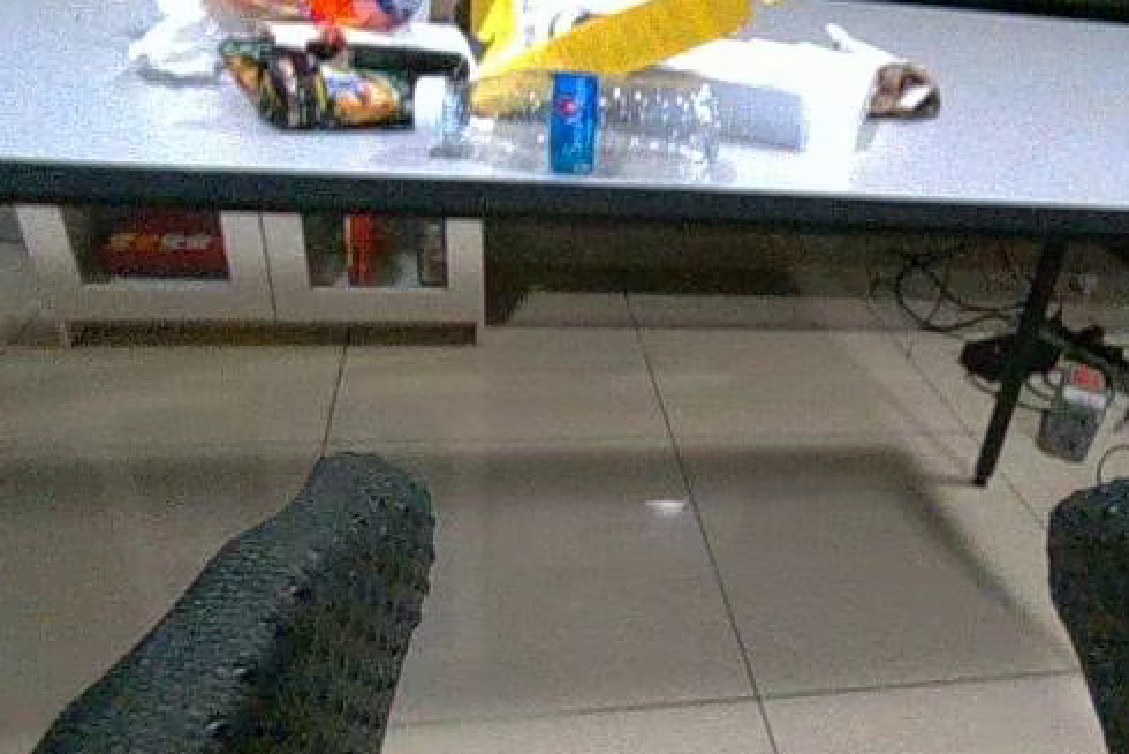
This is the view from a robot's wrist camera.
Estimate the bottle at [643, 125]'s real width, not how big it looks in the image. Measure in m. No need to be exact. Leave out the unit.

0.05

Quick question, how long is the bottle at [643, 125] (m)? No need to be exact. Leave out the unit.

0.16

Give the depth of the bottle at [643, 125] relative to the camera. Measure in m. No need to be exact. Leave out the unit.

0.48

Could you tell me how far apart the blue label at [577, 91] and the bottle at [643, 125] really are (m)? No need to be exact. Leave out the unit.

0.04

